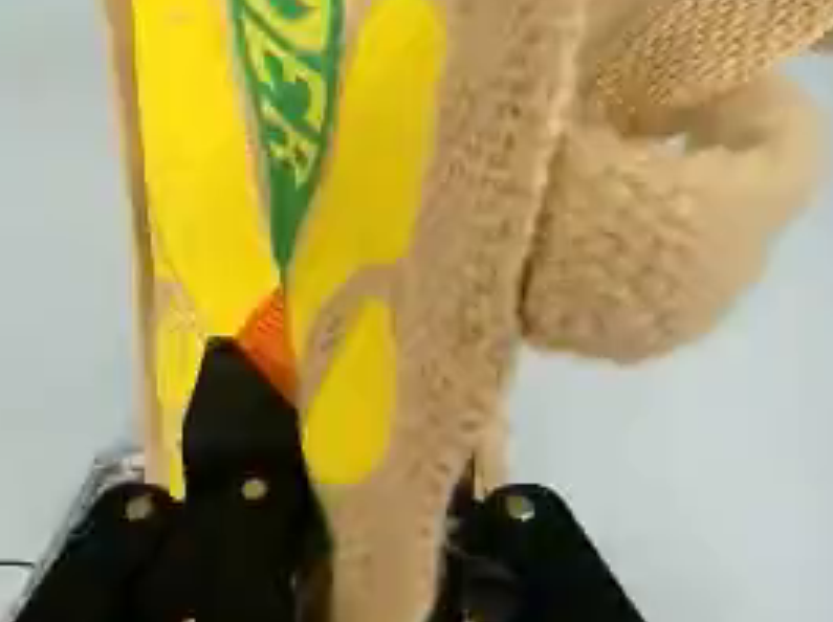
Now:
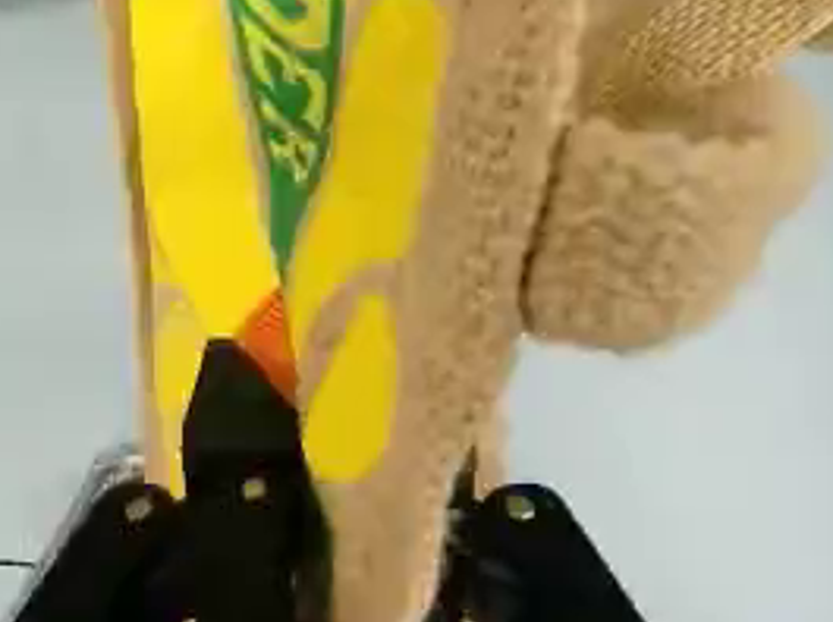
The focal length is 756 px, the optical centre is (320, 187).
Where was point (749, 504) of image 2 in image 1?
[742, 421]
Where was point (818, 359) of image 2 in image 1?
[812, 277]
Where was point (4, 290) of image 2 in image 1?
out of view
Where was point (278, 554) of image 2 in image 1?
on the gripper
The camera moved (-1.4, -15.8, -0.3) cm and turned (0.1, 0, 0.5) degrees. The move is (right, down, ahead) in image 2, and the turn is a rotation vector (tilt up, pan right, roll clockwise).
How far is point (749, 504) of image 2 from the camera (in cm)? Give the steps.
Match in image 1: (742, 421)
Lens distortion: small
With the camera's turn undone = (742, 421) rotated by (-0.1, 0, -0.5) degrees = (744, 419)
Parallax in y = 419 − 504 = -85 px
Pixels from centre = 419 − 187 = 232 px
Depth = (focal length × move down − pixels from centre × move ahead) ÷ parallax = (756 × (-15.8) − 232 × (-0.3)) ÷ (-85) = (-11944.8 − (-69.6)) ÷ (-85) = -11875.2 ÷ (-85) = 139.7 cm
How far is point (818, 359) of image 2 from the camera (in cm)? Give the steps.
Match in image 1: (812, 277)
Lens distortion: small
With the camera's turn undone = (812, 277) rotated by (-0.1, 0, -0.5) degrees = (813, 274)
Parallax in y = 274 − 359 = -85 px
Pixels from centre = 274 − 187 = 87 px
Depth = (focal length × move down − pixels from centre × move ahead) ÷ parallax = (756 × (-15.8) − 87 × (-0.3)) ÷ (-85) = (-11944.8 − (-26.1)) ÷ (-85) = -11918.7 ÷ (-85) = 140.2 cm
